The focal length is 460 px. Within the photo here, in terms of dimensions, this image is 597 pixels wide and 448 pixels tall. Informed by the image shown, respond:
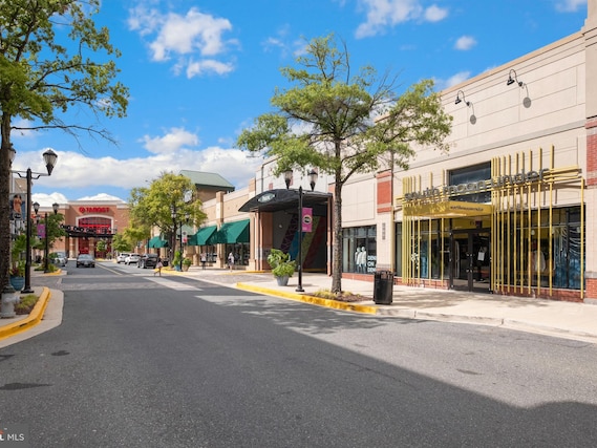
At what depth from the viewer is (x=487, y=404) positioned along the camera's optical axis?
198 inches

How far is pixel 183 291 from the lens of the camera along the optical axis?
19.8m

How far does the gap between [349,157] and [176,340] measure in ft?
29.8

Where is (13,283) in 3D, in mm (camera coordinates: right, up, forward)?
(-11834, -2477, 18777)

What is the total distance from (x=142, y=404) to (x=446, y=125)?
13536 mm

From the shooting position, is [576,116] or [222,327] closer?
[222,327]

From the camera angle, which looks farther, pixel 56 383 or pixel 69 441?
pixel 56 383

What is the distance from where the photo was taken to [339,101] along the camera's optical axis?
15100mm

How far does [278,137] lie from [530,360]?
10750 millimetres

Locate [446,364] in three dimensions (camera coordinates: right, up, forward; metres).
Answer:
(2.20, -2.09, 6.83)

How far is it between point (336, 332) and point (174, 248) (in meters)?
39.1

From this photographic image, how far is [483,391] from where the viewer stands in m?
5.51

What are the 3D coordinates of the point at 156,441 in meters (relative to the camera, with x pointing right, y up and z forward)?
(-1.23, -1.88, 3.94)

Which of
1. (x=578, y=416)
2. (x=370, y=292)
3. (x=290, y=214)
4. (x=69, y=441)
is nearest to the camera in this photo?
(x=69, y=441)

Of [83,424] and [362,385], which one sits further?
[362,385]

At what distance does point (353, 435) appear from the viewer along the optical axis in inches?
161

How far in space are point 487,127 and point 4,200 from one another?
654 inches

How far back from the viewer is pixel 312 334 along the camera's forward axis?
9.26m

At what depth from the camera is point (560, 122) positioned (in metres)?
15.0

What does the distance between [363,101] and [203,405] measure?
40.6 feet

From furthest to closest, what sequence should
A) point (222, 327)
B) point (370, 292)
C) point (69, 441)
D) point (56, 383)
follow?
point (370, 292)
point (222, 327)
point (56, 383)
point (69, 441)

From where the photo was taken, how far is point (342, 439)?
13.2ft

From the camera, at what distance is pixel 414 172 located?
68.2ft
